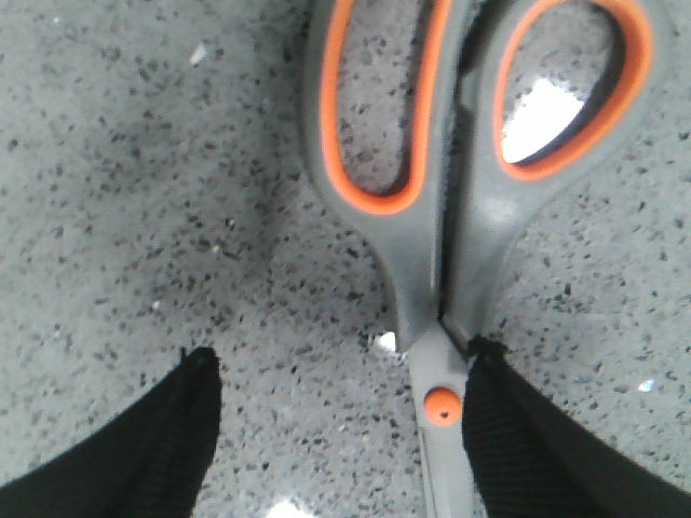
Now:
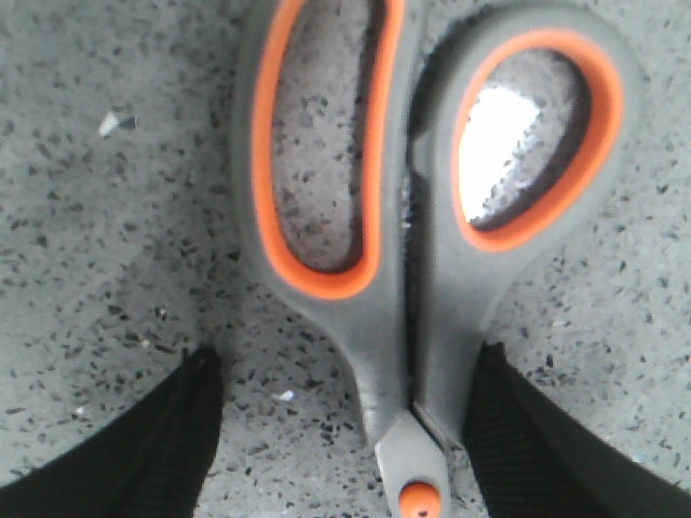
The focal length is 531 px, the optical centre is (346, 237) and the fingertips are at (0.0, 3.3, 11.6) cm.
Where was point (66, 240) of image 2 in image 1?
[156, 153]
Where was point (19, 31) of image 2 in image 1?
out of view
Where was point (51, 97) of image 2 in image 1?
[153, 29]
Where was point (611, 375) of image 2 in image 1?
[624, 306]
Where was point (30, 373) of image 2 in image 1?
[117, 269]
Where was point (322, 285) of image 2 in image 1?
[370, 204]
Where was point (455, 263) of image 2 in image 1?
[489, 189]
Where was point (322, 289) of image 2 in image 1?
[370, 207]
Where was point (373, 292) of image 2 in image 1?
[415, 211]
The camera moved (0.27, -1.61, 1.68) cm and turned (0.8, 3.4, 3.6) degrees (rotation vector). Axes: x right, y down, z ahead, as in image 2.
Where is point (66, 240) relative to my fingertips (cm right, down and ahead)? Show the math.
Match in image 1: (156, 153)
Lens distortion: small
Corrected for the turn = (156, 153) rotated by (-0.8, -3.4, -3.6) degrees = (115, 172)
Disparity in y = 172 - 240 = -68 px
Pixels from centre = 172 - 237 = -65 px
Depth = (focal length * move down - pixels from centre * move ahead) / disparity = (531 * (-1.61) - (-65) * 1.68) / (-68) = (-854.91 - (-109.2)) / (-68) = -745.71 / (-68) = 11.0 cm
Right of the camera = (x - centre x) * depth / focal length = (66 - 346) * 11.0 / 531 = -5.8 cm
Down from the camera = (y - centre y) * depth / focal length = (240 - 237) * 11.0 / 531 = 0.1 cm
Offset = (right, down, depth) - fingertips = (-5.8, 0.1, 11.0) - (0.0, 3.3, 11.6) = (-5.8, -3.2, -0.6) cm
Is that point where the fingertips would close? no
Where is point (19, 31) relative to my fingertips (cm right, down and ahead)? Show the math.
Match in image 1: out of view, so can't triangulate
Depth by eye: about 10.3 cm
Right of the camera = (x - centre x) * depth / focal length = (19 - 346) * 10.3 / 531 = -6.3 cm
Down from the camera = (y - centre y) * depth / focal length = (31 - 237) * 10.3 / 531 = -4.0 cm
Offset = (right, down, depth) - fingertips = (-6.3, -4.0, 10.3) - (0.0, 3.3, 11.6) = (-6.3, -7.3, -1.3) cm
Is that point where the fingertips would close? no
